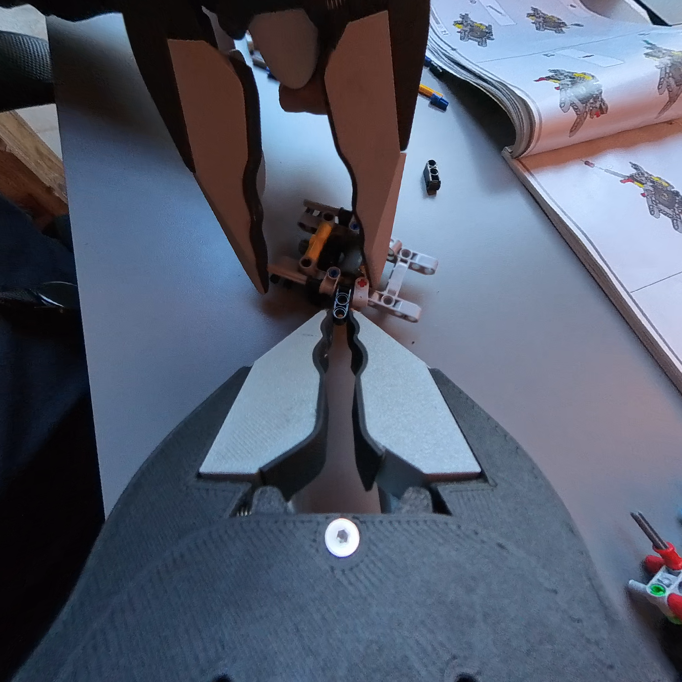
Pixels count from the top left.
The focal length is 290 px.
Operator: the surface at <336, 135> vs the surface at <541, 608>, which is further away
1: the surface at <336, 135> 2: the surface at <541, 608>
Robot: 1: the surface at <336, 135>
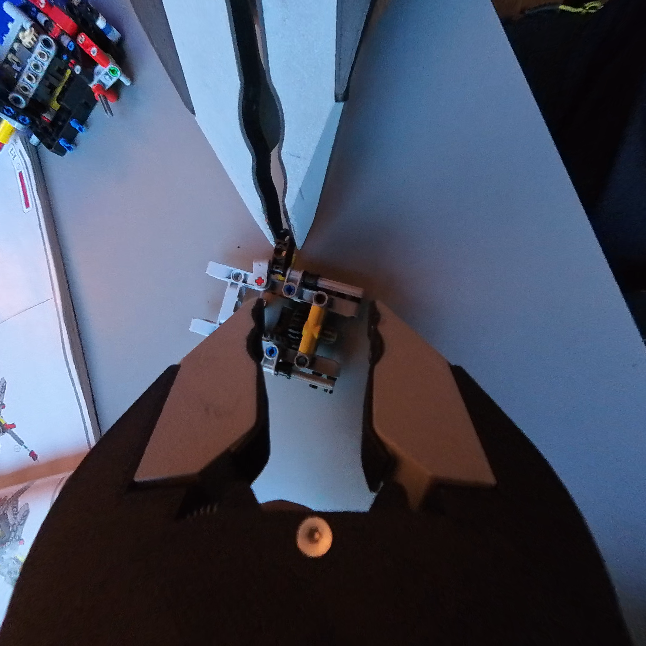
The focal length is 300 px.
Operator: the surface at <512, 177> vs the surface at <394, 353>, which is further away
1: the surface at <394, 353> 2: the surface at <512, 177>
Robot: 2: the surface at <512, 177>
